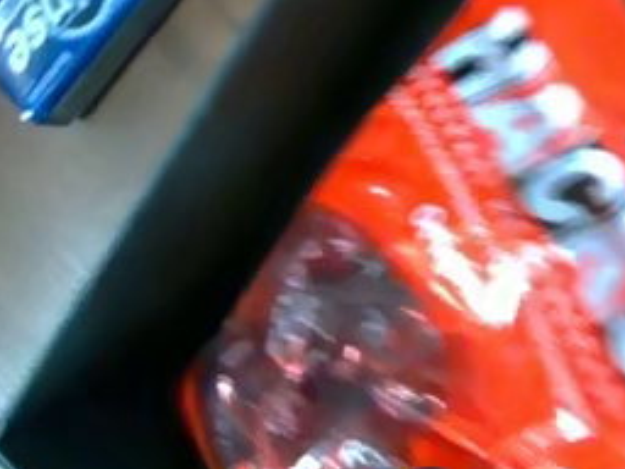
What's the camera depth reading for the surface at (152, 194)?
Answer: 0.169 m.
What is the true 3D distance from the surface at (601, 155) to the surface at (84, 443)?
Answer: 0.145 m.
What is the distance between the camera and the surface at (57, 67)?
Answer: 0.244 m.
